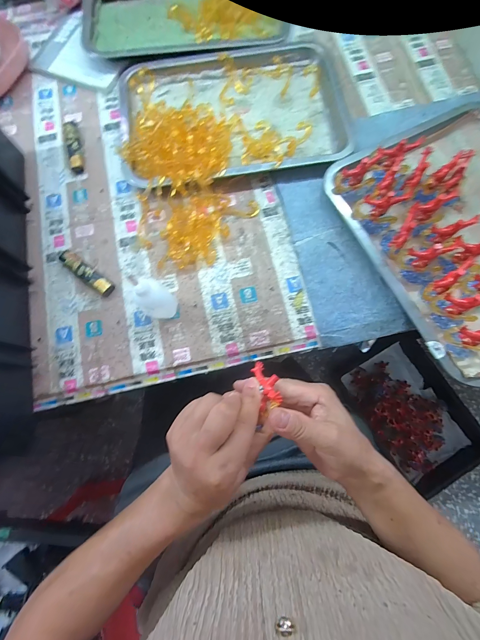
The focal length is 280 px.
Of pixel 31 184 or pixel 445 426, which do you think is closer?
pixel 31 184

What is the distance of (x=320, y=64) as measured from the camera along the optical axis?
41.2cm

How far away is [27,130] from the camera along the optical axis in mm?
407

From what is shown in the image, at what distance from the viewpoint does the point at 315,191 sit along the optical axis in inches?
14.71

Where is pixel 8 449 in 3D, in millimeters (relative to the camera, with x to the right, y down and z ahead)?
(-755, 425, 920)

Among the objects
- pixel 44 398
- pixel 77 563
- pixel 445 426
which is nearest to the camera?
pixel 77 563

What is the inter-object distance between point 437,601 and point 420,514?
0.07m

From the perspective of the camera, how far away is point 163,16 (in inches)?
17.74

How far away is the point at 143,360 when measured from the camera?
331 millimetres

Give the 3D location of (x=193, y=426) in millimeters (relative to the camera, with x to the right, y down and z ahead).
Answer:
(-38, 88, 232)

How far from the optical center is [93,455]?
3.176 ft

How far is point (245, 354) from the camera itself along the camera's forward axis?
335 millimetres

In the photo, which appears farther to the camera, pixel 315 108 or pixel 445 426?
pixel 445 426

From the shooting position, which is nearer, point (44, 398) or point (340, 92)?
point (44, 398)

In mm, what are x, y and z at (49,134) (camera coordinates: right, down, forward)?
(-275, -268, 405)

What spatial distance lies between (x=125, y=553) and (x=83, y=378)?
0.589 ft

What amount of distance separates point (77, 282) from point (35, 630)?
1.105 ft

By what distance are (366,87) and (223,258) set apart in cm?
33.8

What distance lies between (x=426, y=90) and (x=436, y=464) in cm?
101.4

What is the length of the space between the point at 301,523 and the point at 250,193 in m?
0.40

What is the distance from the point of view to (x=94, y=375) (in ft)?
1.08

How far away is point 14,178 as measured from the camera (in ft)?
1.24

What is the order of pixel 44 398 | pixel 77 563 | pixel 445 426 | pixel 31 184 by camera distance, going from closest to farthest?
pixel 77 563
pixel 44 398
pixel 31 184
pixel 445 426
